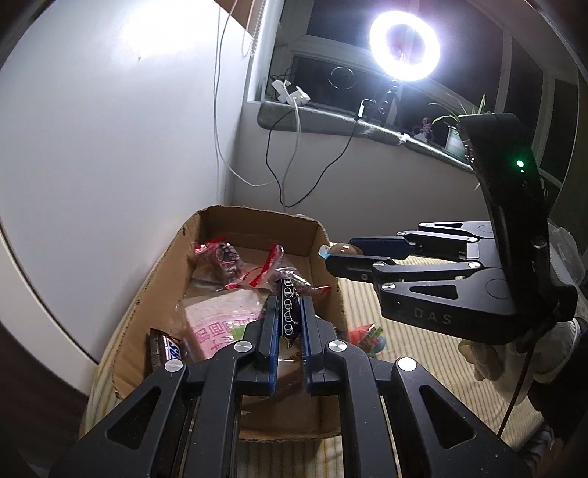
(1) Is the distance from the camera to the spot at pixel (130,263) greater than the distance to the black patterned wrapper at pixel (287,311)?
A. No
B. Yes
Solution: B
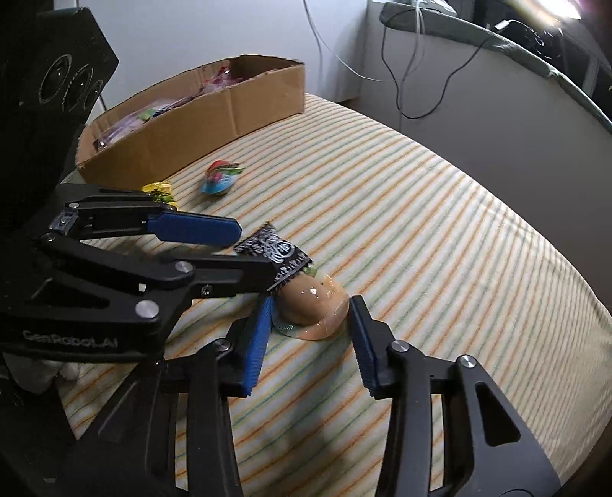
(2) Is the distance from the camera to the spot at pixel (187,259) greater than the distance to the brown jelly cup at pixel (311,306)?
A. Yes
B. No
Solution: B
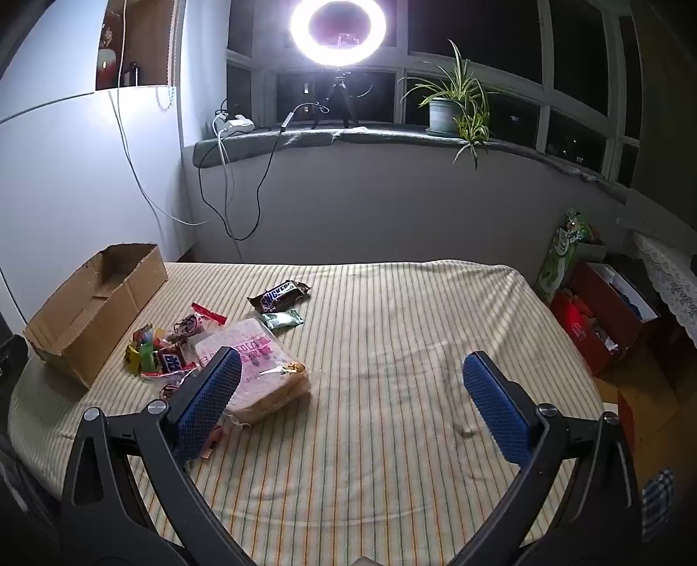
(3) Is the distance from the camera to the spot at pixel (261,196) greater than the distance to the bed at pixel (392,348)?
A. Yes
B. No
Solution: A
